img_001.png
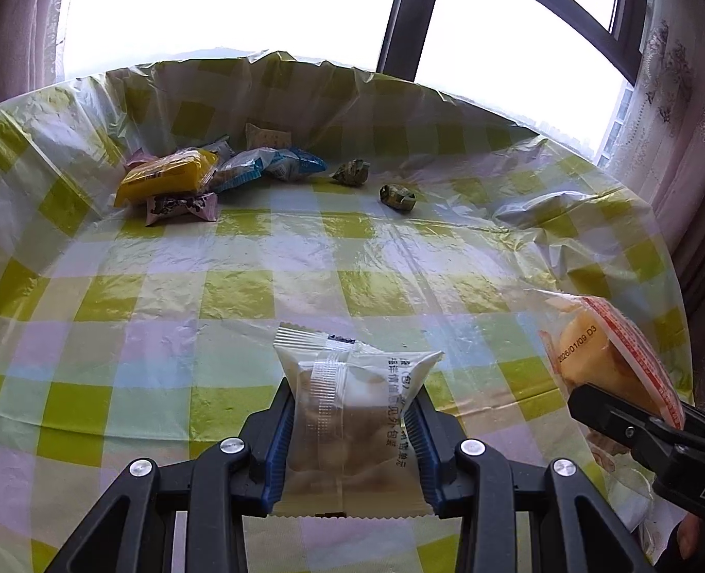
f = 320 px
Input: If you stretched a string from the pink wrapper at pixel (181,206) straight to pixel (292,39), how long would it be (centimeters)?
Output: roughly 45.9 centimeters
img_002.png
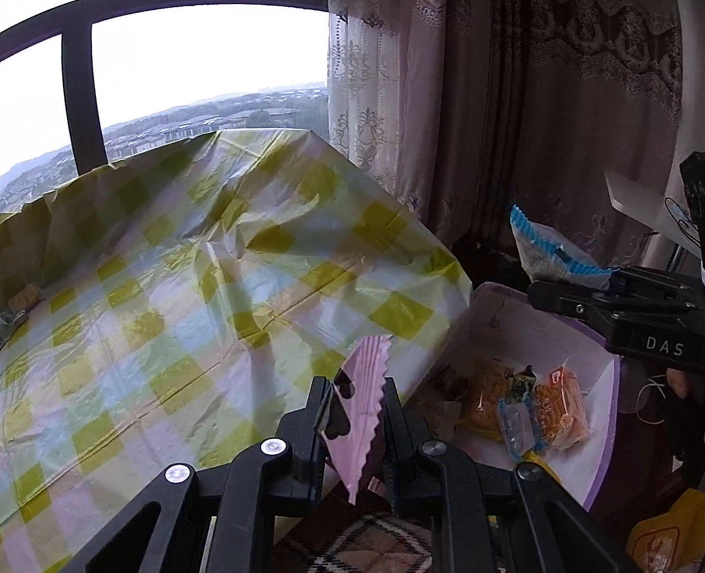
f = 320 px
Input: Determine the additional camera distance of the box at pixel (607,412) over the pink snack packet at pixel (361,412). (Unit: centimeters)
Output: roughly 19.0 centimeters
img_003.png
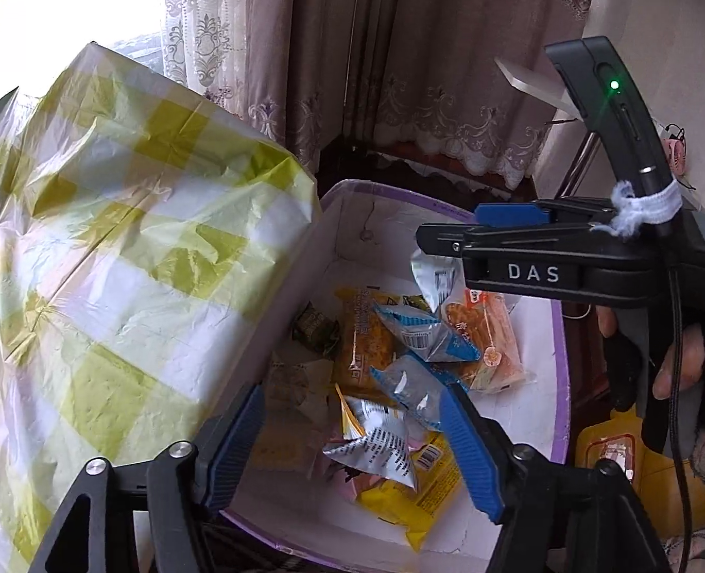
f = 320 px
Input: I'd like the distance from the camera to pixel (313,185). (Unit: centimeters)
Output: roughly 25.6 centimeters
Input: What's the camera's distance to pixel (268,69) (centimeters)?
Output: roughly 71.4 centimeters
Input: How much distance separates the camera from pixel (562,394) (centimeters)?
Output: roughly 19.6 centimeters
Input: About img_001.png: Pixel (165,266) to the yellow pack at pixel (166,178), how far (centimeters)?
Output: roughly 11.0 centimeters
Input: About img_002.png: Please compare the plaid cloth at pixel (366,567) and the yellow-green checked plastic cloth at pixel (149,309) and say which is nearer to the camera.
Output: the plaid cloth
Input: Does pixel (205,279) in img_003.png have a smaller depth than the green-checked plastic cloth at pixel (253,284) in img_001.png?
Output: yes
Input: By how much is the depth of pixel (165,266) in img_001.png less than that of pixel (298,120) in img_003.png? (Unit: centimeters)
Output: 65.7 centimeters
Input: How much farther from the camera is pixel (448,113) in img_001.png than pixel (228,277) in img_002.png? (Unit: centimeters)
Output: 8.5 centimeters
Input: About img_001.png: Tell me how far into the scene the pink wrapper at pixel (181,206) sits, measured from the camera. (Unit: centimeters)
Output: roughly 29.2 centimeters
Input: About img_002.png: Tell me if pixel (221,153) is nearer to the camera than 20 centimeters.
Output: no
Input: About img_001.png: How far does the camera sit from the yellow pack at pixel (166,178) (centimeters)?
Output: roughly 27.9 centimeters
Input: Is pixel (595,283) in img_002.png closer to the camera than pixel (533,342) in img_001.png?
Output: yes
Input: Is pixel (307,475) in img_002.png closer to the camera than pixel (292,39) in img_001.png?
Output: yes
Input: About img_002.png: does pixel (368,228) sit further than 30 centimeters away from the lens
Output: yes
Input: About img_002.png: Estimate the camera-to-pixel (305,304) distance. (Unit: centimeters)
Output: roughly 36.2 centimeters
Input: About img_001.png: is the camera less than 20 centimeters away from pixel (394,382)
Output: yes
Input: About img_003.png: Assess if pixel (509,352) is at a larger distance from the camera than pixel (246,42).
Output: no
